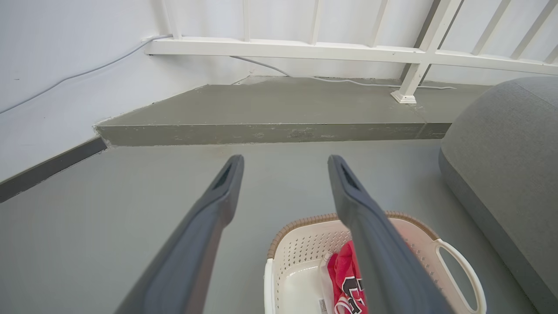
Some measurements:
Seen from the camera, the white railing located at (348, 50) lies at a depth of 64.6 cm.
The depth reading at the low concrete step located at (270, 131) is 66.1 cm.
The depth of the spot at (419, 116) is 74.0 cm.
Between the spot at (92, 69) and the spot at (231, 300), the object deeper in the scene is the spot at (92, 69).
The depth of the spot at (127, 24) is 51.5 cm.
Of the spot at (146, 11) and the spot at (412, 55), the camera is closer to the spot at (146, 11).
